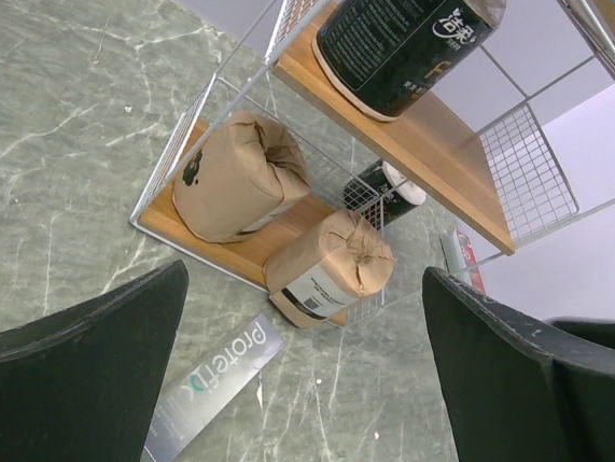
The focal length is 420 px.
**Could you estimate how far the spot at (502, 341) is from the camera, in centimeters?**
Roughly 8.4cm.

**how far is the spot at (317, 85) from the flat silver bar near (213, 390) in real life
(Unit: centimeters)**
27.2cm or so.

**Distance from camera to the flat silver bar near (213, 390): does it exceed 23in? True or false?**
false

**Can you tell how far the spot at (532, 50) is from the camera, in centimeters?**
Depth: 80.8cm.

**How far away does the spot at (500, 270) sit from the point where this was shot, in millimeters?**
It's roughly 952mm from the lens.

